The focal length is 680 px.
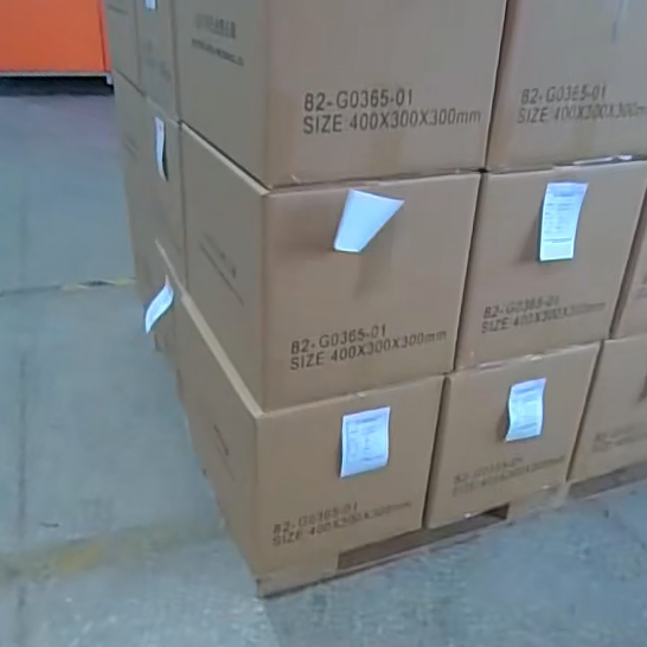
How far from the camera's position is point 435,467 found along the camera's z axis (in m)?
1.088

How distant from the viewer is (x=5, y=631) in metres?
1.069

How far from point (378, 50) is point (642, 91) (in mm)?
411

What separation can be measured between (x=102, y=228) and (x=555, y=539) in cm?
180.9

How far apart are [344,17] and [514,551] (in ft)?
3.185

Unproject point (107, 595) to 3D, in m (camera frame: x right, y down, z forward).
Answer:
(-0.361, 0.453, 1.138)

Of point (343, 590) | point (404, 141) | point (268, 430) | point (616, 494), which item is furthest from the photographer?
point (616, 494)

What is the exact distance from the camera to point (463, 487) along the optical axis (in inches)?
44.89

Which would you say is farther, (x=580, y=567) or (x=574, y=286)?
(x=580, y=567)

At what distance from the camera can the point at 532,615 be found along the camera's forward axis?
1138 mm

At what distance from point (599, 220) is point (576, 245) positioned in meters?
0.051

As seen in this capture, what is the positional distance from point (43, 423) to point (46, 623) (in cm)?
56.2

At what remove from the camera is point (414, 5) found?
2.495 feet

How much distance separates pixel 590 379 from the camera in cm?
115.1

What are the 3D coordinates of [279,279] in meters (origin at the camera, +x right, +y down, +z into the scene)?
(-0.054, -0.054, 0.833)

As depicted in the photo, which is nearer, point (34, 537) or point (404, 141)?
point (404, 141)

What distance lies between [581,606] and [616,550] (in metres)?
0.180

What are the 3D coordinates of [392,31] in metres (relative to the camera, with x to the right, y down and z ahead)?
(0.077, -0.326, 0.763)

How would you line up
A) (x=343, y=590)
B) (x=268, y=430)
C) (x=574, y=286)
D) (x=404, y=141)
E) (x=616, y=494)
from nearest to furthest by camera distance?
1. (x=404, y=141)
2. (x=268, y=430)
3. (x=574, y=286)
4. (x=343, y=590)
5. (x=616, y=494)

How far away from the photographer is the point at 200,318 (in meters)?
1.128

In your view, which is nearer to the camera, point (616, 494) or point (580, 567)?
point (580, 567)

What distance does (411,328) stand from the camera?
3.119 feet

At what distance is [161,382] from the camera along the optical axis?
170.1cm
